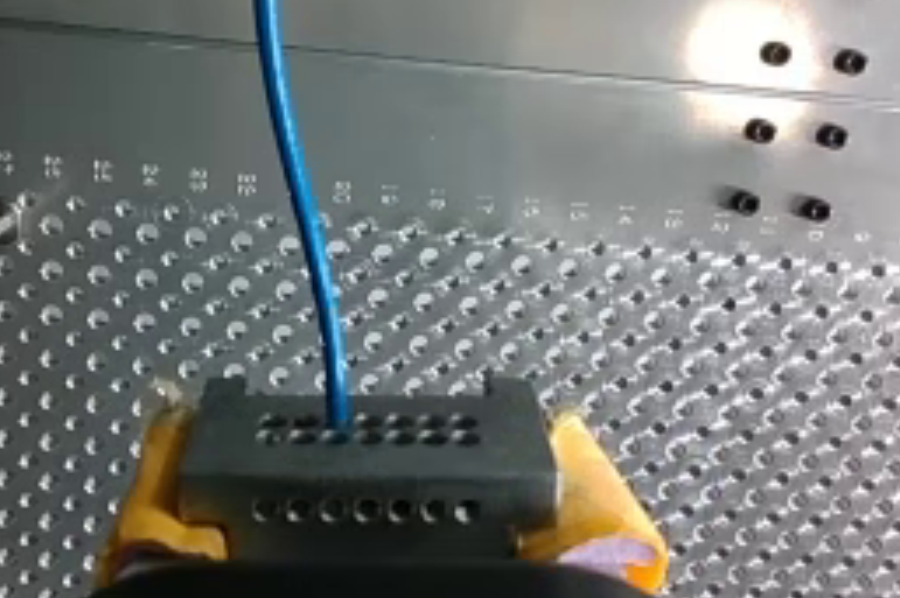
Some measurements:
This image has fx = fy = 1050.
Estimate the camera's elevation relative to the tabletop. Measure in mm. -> 432 millimetres
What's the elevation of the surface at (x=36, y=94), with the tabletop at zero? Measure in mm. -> 0 millimetres
